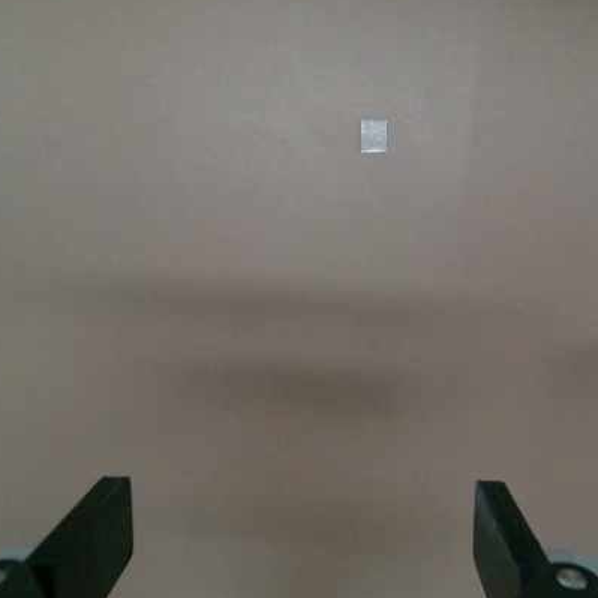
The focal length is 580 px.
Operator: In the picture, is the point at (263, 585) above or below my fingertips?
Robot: In the picture, the point at (263, 585) is below the fingertips.
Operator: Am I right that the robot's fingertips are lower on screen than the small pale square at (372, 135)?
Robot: Yes.
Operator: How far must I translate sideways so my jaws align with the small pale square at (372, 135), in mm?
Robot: Roughly 38 millimeters right for the small pale square at (372, 135).
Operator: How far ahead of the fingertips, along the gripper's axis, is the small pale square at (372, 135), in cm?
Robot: Around 39.5 centimeters forward.
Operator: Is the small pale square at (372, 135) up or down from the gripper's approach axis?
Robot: To aim directly at the small pale square at (372, 135), the end effector must shift, in its own frame, up.
